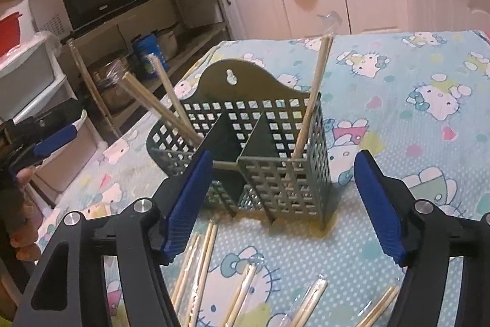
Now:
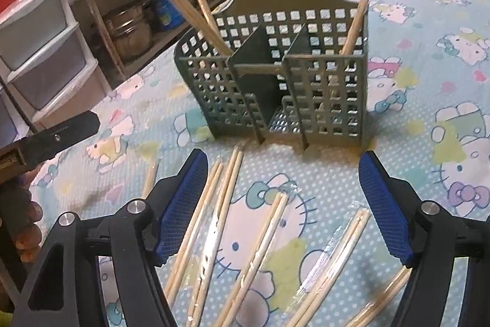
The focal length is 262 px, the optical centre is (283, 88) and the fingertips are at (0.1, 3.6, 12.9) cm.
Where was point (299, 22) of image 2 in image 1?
[257, 110]
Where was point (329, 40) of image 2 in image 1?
[286, 125]
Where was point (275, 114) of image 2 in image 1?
[242, 196]
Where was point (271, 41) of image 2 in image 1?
[235, 126]
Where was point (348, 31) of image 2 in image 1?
[303, 119]
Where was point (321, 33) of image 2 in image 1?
[279, 120]
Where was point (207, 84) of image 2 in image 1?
[178, 170]
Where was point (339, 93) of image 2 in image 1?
[292, 185]
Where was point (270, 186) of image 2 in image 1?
[241, 257]
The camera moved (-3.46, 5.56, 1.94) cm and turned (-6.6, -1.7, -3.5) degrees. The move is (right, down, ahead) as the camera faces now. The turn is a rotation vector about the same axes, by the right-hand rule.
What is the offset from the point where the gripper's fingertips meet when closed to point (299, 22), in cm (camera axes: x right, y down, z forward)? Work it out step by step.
Match in image 1: (257, 110)
Lens distortion: small
With the camera's turn undone = (257, 110) rotated by (6.6, 1.7, 3.5) degrees = (265, 78)
Disparity in y = 78 − 22 = 56 px
Pixels from centre = 78 − 88 = -10 px
Depth = (focal length × move down − pixels from centre × move ahead) ÷ disparity = (262 × 5.56 − (-10) × 1.94) ÷ 56 = (1456.72 − (-19.4)) ÷ 56 = 1476.12 ÷ 56 = 26.4 cm
Right of the camera ≈ 1.6 cm
Down from the camera ≈ -6.8 cm
Offset = (right, down, depth) − fingertips = (1.6, -6.8, 26.4) − (0.1, 3.6, 12.9) = (1.5, -10.4, 13.5) cm
If I closed now, would that point be between the fingertips? no
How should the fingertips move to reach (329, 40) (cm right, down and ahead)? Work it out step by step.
Match in image 1: (286, 125)
Lens distortion: small
With the camera's turn undone = (286, 125) rotated by (6.6, 1.7, 3.5) degrees = (292, 95)
Disparity in y = 95 − 40 = 55 px
Pixels from centre = 95 − 88 = 7 px
Depth = (focal length × move down − pixels from centre × move ahead) ÷ disparity = (262 × 5.56 − 7 × 1.94) ÷ 55 = (1456.72 − 13.58) ÷ 55 = 1443.14 ÷ 55 = 26.2 cm
Right of the camera ≈ 4.7 cm
Down from the camera ≈ -5.0 cm
Offset = (right, down, depth) − fingertips = (4.7, -5.0, 26.2) − (0.1, 3.6, 12.9) = (4.6, -8.6, 13.3) cm
If I closed now, would that point be between the fingertips? no
